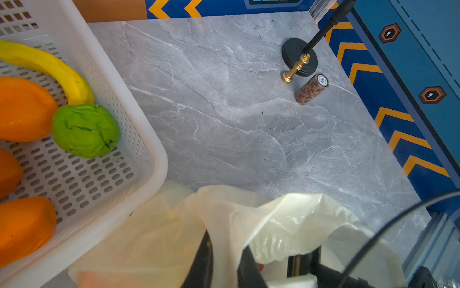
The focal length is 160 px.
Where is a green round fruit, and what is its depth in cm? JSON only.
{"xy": [85, 131], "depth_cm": 19.4}
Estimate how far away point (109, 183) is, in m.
0.242
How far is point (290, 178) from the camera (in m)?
0.350
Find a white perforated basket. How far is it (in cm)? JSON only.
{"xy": [149, 149], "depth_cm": 18.3}
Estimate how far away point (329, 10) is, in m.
0.575
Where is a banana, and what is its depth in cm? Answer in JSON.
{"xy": [49, 65], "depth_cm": 22.9}
